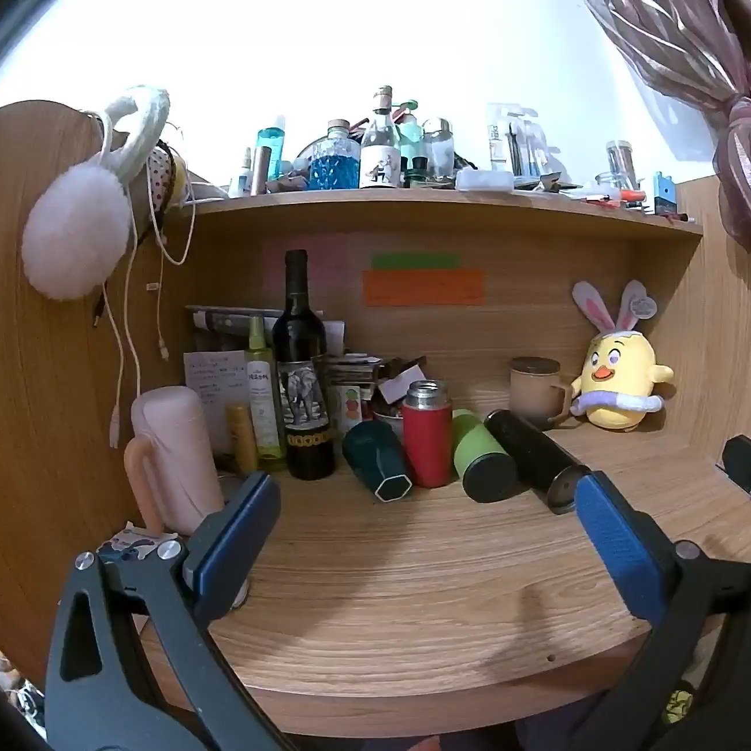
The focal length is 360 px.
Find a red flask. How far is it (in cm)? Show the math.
Pixel: (427, 434)
Opposite edges: (403, 435), (452, 433)
Apparent size = √((452 - 403)² + (435 - 433)²) = 49 px
Real size ≈ 5.9 cm
Distance from the camera = focal length × real size / apparent size = 360 × 5.9 / 49 = 43.3 cm
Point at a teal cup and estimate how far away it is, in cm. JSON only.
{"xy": [377, 460], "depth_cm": 39.9}
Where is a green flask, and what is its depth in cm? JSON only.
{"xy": [482, 460], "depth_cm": 38.0}
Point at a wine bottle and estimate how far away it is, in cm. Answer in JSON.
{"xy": [302, 376], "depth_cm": 40.6}
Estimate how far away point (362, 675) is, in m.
0.17
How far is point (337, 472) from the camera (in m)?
0.47
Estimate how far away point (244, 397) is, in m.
0.44
